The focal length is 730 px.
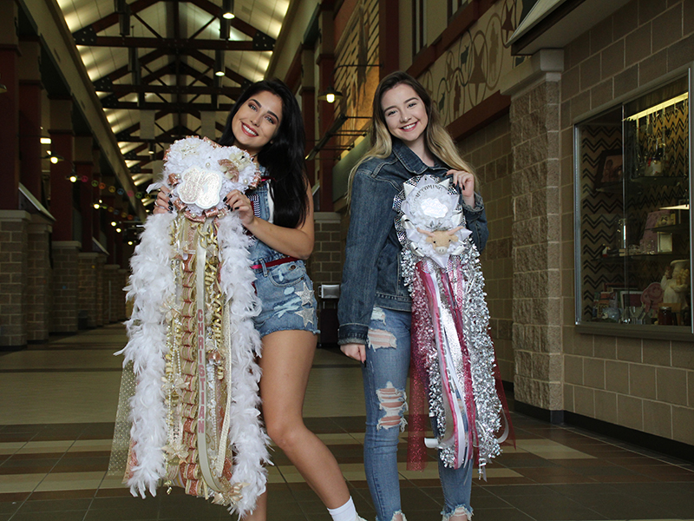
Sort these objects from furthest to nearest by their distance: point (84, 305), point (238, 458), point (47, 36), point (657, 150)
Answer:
1. point (84, 305)
2. point (47, 36)
3. point (657, 150)
4. point (238, 458)

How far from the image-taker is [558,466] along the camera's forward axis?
12.2 feet

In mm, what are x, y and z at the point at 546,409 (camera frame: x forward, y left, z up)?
(5129, -1395, -1039)

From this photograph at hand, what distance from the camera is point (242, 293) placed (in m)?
2.01

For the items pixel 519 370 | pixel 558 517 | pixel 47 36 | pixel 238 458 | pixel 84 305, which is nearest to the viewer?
pixel 238 458

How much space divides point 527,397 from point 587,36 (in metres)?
2.57

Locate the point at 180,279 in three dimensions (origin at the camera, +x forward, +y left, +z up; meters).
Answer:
(2.00, 0.46, -0.05)

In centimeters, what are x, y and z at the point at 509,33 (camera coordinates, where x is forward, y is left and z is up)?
(625, -139, 193)

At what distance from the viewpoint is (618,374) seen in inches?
178

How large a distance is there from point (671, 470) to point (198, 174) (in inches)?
115

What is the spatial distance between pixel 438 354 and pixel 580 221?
3138 millimetres

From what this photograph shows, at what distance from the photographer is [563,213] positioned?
5163 mm

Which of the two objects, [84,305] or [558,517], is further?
[84,305]

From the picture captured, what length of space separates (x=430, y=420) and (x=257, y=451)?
54cm

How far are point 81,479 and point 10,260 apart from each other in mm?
10588

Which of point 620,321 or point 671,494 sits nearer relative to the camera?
point 671,494

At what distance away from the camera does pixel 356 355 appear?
214cm

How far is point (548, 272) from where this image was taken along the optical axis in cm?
519

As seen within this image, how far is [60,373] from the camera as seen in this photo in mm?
9004

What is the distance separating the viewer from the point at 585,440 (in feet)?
14.7

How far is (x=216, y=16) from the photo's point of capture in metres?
19.5

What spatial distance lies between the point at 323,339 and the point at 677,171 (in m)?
9.76

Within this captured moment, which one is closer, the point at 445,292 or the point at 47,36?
the point at 445,292
